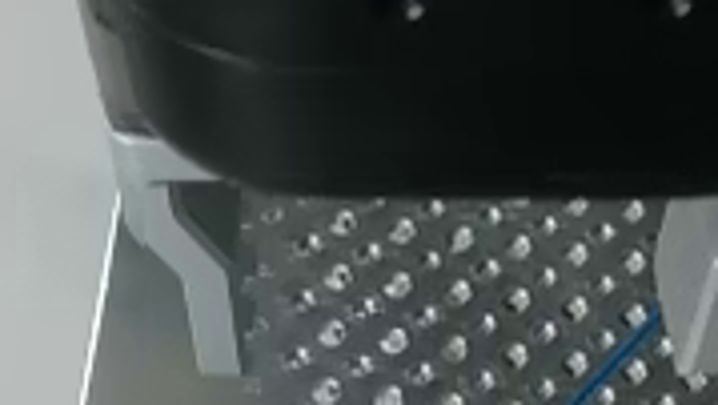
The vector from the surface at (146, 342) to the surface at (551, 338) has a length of 13.1 cm.
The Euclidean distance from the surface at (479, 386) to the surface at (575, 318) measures 4.4 cm.
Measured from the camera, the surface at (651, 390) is 39.1 cm away.
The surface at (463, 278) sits 40.1 cm from the camera.
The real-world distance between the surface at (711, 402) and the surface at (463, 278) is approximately 9.0 cm.
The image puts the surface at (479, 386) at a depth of 38.4 cm.
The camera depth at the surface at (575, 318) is 40.5 cm.
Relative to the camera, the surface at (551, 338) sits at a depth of 39.9 cm.
